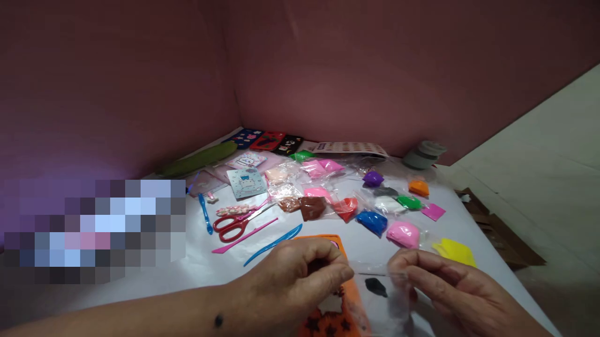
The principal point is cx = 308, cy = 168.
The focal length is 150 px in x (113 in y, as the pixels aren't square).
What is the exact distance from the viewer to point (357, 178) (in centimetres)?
39.5

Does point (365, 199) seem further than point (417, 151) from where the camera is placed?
No

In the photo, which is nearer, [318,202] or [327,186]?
[318,202]

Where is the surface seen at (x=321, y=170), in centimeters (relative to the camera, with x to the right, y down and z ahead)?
(3.3, 0.7, 37.1)

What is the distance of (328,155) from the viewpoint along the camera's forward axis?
17.18 inches

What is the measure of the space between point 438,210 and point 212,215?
465 millimetres

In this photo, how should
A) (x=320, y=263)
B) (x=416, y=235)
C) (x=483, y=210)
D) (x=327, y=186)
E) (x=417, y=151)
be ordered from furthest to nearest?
(x=483, y=210) → (x=417, y=151) → (x=327, y=186) → (x=416, y=235) → (x=320, y=263)

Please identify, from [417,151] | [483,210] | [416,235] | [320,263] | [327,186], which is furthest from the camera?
[483,210]

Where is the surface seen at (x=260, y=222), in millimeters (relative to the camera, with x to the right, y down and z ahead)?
(-80, 123, 253)

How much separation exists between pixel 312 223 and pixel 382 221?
0.435 ft

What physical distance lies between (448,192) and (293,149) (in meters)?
0.458

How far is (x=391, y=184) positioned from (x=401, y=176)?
0.078 meters

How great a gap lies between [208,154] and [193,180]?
0.087 meters

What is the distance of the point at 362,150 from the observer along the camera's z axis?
1.369ft

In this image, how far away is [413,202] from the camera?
33.6cm

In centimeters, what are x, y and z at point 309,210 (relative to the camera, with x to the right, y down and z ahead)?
(0.2, 10.4, 27.5)

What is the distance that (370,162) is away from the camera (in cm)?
45.5

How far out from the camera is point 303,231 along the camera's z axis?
24.9 cm

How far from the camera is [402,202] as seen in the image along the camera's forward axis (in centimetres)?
33.3

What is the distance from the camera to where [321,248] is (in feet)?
0.465

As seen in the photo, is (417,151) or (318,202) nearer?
(318,202)

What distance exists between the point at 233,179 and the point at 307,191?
0.159 meters

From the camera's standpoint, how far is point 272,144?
0.460 metres
